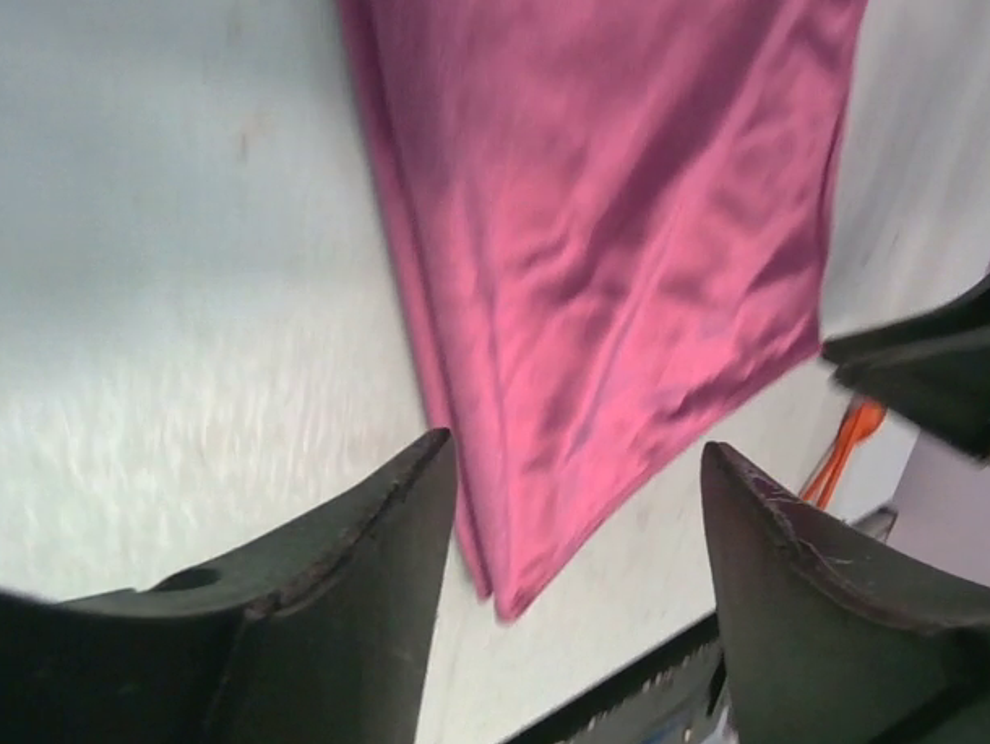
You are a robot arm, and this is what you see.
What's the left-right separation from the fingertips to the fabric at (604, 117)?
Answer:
Seen from the wrist camera, the fabric is offset from the fingertips by 0.8 cm right.
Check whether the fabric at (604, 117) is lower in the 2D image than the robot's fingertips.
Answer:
No.
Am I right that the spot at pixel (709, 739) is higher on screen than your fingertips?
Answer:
No.
